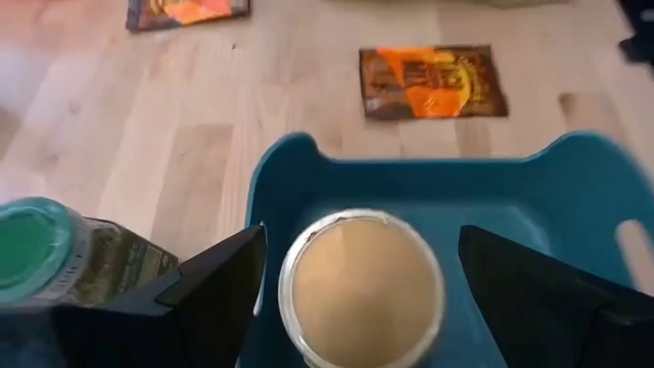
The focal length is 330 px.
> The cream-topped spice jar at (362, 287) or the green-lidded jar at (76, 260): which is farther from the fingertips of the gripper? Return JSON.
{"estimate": "green-lidded jar"}
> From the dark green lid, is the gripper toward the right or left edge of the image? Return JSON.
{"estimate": "right"}
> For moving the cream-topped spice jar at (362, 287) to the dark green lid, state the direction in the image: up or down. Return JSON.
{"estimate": "up"}
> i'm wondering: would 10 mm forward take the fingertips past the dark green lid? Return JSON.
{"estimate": false}
